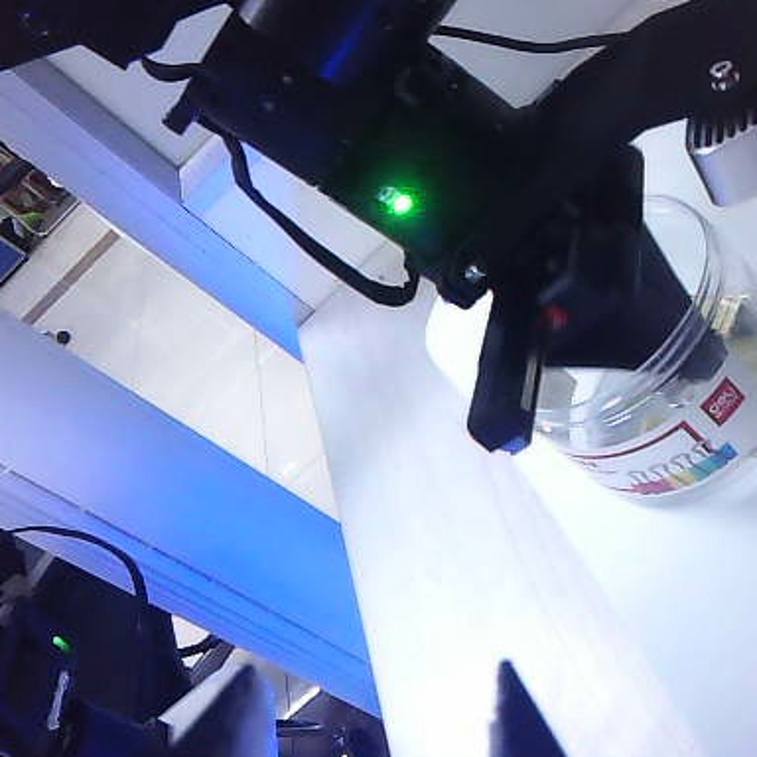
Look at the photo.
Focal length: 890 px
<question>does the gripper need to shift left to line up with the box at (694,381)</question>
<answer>No</answer>
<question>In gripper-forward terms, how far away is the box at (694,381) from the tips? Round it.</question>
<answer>18 centimeters</answer>
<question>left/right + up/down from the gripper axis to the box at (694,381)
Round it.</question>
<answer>8 centimeters right / 9 centimeters down</answer>
